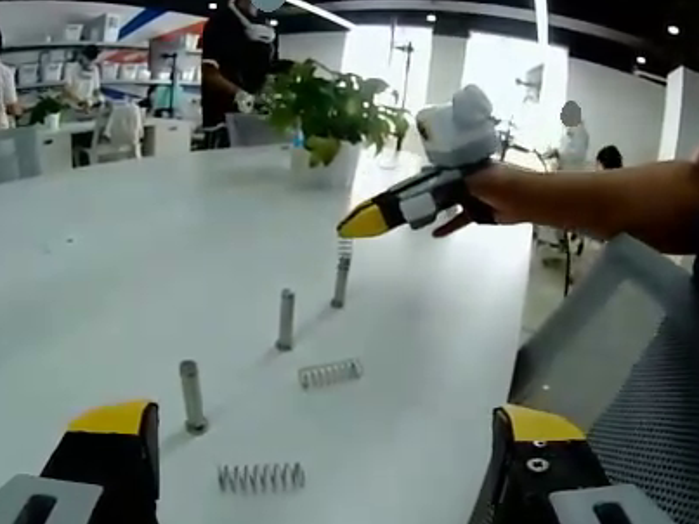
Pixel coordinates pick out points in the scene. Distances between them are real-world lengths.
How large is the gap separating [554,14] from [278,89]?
4726 millimetres

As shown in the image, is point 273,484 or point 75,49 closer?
point 273,484

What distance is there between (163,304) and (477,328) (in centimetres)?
34.8

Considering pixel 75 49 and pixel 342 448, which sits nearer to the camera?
pixel 342 448

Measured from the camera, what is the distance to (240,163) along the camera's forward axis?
1146 millimetres

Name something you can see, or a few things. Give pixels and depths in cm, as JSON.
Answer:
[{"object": "potted plant", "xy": [318, 115], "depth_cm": 81.8}]

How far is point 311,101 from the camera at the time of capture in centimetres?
81.5

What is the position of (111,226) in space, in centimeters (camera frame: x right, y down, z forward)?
(-40.3, -5.5, 52.9)

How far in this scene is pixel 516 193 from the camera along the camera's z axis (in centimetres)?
34.2

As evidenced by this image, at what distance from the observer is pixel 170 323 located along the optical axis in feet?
1.078

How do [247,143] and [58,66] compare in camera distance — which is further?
[58,66]

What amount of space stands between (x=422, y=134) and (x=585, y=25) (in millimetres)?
5154

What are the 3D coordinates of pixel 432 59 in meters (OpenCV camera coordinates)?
(1.292, -3.024, 4.848)

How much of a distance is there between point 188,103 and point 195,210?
4.245 metres

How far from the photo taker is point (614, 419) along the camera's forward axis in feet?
0.606

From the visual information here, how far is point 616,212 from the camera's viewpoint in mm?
298

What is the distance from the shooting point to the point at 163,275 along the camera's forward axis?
0.415 meters

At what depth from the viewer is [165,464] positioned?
189 millimetres
